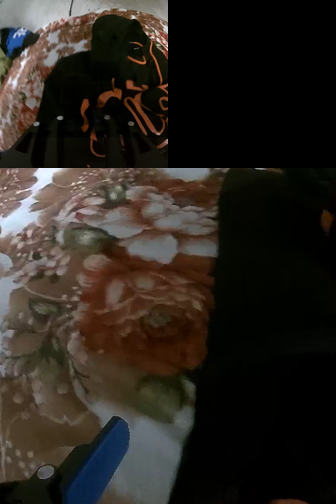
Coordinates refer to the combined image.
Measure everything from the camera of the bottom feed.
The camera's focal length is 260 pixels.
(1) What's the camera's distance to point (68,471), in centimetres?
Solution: 7.5 cm.
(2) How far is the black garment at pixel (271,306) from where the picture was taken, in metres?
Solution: 0.183 m.
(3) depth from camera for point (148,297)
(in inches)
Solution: 8.3 in.
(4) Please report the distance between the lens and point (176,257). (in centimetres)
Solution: 23.5 cm.
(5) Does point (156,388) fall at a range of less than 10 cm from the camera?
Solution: Nope.
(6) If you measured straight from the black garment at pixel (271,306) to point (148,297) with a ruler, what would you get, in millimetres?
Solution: 99 mm.
